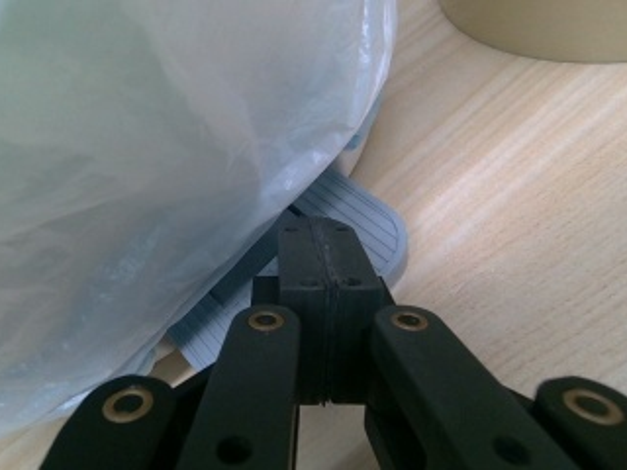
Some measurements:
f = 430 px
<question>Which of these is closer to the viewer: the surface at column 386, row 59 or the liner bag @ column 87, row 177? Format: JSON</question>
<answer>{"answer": "liner bag @ column 87, row 177"}</answer>
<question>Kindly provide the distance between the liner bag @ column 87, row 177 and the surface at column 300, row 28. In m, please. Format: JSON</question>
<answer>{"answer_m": 0.05}</answer>
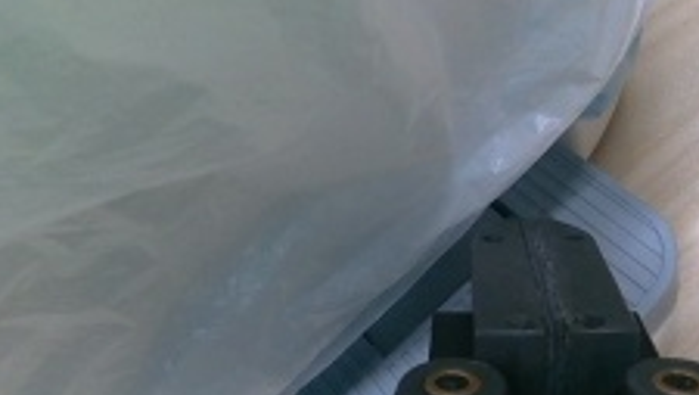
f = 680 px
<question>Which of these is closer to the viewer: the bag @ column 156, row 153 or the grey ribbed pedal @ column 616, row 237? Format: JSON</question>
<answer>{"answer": "bag"}</answer>
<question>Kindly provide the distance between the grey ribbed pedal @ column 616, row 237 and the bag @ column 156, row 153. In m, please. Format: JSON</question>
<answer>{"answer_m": 0.08}</answer>
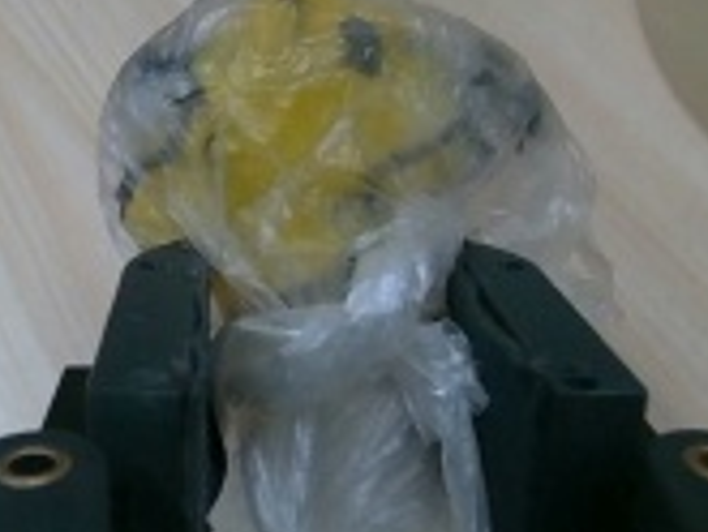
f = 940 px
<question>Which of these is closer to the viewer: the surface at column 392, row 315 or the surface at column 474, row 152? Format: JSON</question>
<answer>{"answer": "surface at column 392, row 315"}</answer>
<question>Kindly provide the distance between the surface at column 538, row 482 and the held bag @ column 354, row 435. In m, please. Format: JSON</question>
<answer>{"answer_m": 0.02}</answer>
